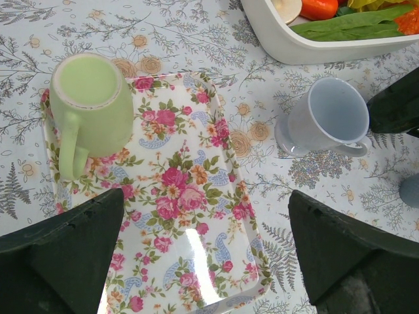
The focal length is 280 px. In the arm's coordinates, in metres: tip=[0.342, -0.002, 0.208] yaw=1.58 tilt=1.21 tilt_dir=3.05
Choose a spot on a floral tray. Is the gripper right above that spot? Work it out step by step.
Floral tray: pixel (191, 195)
Spot straight below the gripper: (161, 226)
Error right in the image ≈ 0.035 m
Error up in the image ≈ 0.038 m
Image right, in the arm's axes = (cos(yaw), sin(yaw)) = (cos(1.58), sin(1.58)) = (-0.009, 1.000)
Image up, in the arm's axes = (-sin(yaw), cos(yaw)) = (-1.000, -0.009)
Move = error right × image right + error up × image up = 0.035 × (-0.009, 1.000) + 0.038 × (-1.000, -0.009) = (-0.038, 0.035) m
New position = tip + move = (0.342, -0.002) + (-0.038, 0.035) = (0.304, 0.033) m
Distance to move = √((-0.038)² + 0.035²) = 0.052 m
Lined up (within 0.02 m)? 0.052 ≥ 0.02, so no
